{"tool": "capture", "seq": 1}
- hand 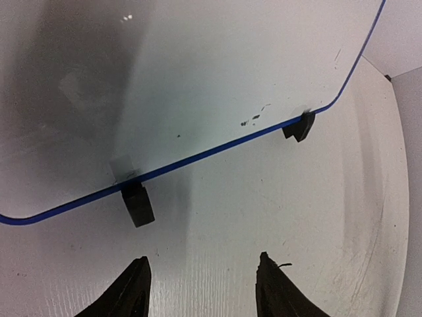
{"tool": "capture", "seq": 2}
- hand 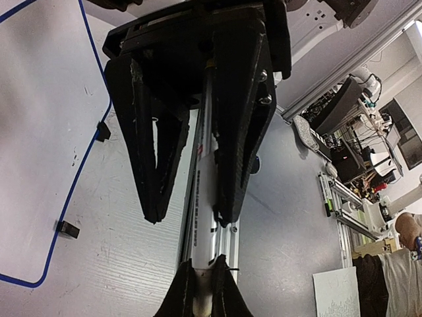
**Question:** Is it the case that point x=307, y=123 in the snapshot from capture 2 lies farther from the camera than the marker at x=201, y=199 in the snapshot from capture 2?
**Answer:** Yes.

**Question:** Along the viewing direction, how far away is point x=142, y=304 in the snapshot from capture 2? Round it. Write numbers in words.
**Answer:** Twenty-four centimetres.

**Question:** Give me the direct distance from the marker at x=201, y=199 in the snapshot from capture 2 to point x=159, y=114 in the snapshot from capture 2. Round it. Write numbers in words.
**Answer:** Six centimetres.

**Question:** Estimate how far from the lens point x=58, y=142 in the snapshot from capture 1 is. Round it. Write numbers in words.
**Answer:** Eight centimetres.

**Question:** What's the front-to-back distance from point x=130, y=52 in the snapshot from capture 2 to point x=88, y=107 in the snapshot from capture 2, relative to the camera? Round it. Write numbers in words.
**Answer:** Eighteen centimetres.

